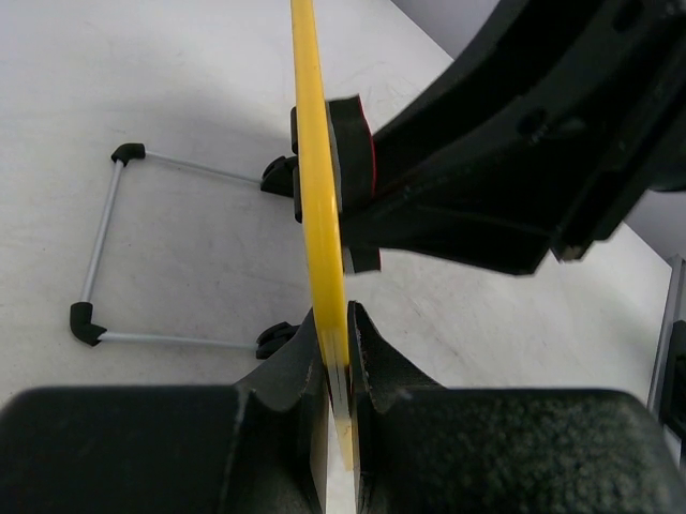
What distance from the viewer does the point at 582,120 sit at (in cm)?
12.4

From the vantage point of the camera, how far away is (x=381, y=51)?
24.66 inches

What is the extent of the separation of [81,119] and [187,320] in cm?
17.9

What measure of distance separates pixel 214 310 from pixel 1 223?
5.13 inches

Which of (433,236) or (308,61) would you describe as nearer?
(308,61)

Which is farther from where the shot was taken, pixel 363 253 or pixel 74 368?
pixel 74 368

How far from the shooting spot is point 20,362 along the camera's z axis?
208 millimetres

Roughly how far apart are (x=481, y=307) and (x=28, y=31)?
1.466ft

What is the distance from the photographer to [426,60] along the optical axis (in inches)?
27.10

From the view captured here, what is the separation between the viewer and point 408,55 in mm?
672

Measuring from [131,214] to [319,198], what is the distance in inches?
9.88

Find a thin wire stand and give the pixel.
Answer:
(100, 241)

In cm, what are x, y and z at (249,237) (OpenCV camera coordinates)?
(-7.3, -2.0, 31.7)

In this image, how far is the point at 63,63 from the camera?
0.329 m

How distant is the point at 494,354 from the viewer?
1.204ft

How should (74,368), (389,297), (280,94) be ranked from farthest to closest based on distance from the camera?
(280,94) > (389,297) > (74,368)

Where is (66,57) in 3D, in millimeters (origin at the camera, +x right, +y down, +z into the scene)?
(-224, -166, 335)

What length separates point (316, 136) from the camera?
82mm
